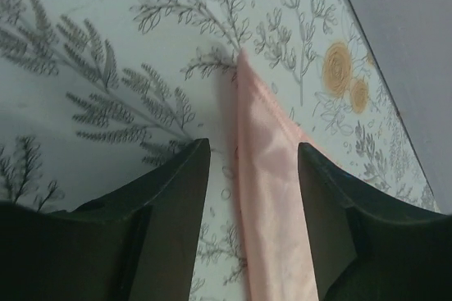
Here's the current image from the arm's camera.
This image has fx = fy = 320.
From the end effector fingertips to the pink cloth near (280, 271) it is 9.9 cm.
